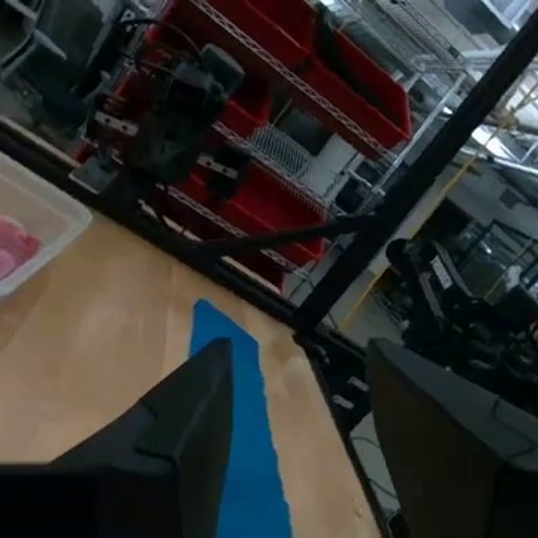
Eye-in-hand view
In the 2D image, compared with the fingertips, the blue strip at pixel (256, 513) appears lower.
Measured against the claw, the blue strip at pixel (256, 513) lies left.
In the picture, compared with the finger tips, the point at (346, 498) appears lower.
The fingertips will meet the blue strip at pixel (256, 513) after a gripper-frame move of 12 mm to the left, 244 mm down and 188 mm forward.
